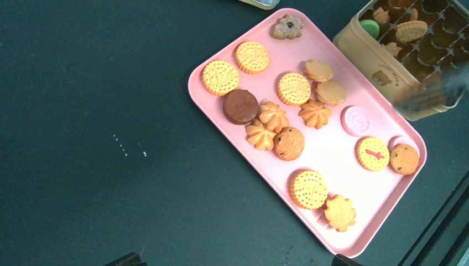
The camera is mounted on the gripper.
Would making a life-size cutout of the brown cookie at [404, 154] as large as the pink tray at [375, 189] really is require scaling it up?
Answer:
yes
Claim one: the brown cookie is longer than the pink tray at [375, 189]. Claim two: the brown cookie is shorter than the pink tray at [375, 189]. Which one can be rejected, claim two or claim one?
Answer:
claim one
